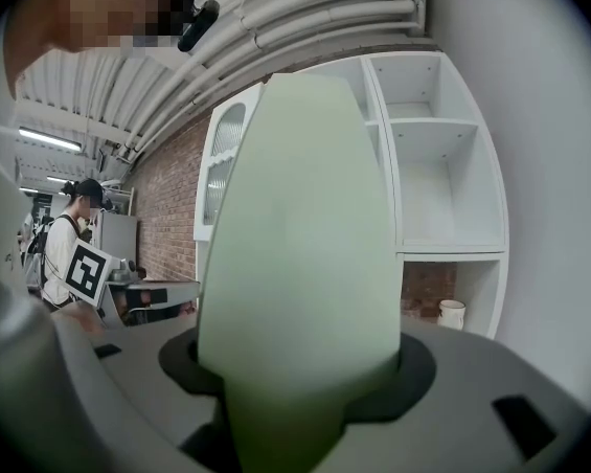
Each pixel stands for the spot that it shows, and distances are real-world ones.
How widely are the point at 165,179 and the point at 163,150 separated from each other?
57.3cm

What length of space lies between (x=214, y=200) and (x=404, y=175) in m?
0.715

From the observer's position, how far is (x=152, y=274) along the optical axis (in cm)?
146.3

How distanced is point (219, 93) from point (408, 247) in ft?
5.937

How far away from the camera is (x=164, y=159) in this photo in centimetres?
146.2

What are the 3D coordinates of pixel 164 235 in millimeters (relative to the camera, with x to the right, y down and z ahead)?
(-1316, 5, 1325)

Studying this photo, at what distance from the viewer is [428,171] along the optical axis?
459 mm

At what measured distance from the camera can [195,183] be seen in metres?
1.129

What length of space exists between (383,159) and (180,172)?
5.456 feet

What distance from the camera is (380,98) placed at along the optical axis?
322 mm

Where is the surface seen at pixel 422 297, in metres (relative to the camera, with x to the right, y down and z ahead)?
(0.511, 0.251, 0.524)

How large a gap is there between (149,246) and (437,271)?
100.78 inches

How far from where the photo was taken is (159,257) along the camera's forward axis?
4.495 feet

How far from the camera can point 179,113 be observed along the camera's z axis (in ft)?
3.688

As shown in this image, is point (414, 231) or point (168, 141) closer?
point (414, 231)

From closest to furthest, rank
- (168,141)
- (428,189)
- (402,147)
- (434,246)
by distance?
(434,246), (402,147), (428,189), (168,141)

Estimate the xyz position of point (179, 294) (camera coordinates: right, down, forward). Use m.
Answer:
(-0.159, 0.081, 0.182)

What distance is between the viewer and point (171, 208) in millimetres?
1287

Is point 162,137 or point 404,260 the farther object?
point 162,137

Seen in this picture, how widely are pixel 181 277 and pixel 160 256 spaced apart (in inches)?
19.61

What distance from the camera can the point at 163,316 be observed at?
0.578ft

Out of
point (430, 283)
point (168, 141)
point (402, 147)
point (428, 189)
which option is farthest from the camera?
point (168, 141)

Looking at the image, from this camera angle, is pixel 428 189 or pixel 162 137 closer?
pixel 428 189
